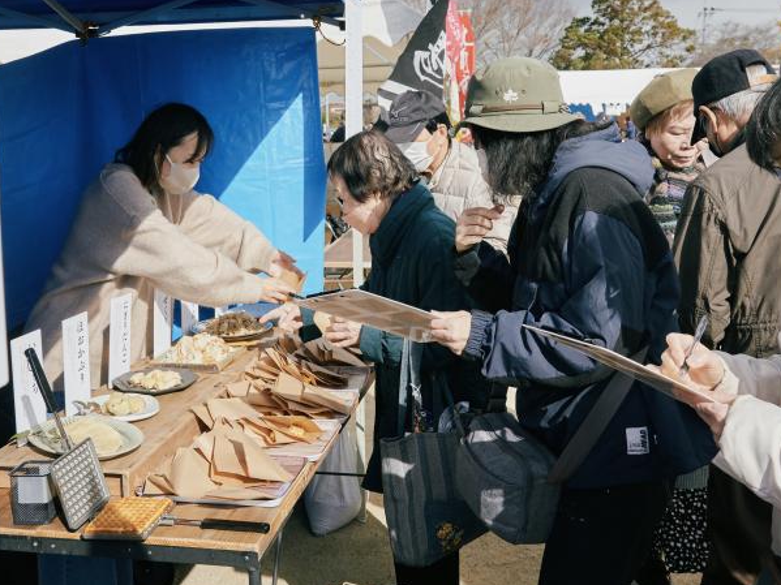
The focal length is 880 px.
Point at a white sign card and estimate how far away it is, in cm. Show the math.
Pixel: (26, 382)
Edge pixels: (24, 335), (28, 429)
Apparent size = sqrt((28 - 24)^2 + (429 - 335)^2) = 94 px
Actual size: about 16.8 cm
Distance = focal length * actual size / apparent size = 880 * 16.8 / 94 = 157.3 cm
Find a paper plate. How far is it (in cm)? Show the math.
Pixel: (55, 447)
Edge pixels: (29, 437), (141, 437)
Apparent size = 141 - 29 = 112 px
Actual size: about 20.4 cm
Distance = focal length * actual size / apparent size = 880 * 20.4 / 112 = 160.3 cm
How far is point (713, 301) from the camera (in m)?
1.952
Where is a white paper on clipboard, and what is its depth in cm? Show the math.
Pixel: (634, 369)
Edge pixels: (527, 325), (720, 400)
Apparent size = sqrt((720 - 527)^2 + (400 - 325)^2) = 207 px
Actual size: about 27.0 cm
Distance = focal length * actual size / apparent size = 880 * 27.0 / 207 = 114.8 cm
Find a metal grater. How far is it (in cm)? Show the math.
Pixel: (72, 465)
Edge pixels: (31, 348), (89, 520)
Apparent size = sqrt((89 - 31)^2 + (520 - 348)^2) = 182 px
Actual size: about 28.6 cm
Distance = focal length * actual size / apparent size = 880 * 28.6 / 182 = 138.3 cm
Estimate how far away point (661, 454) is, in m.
1.390
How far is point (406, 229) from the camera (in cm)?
183.5
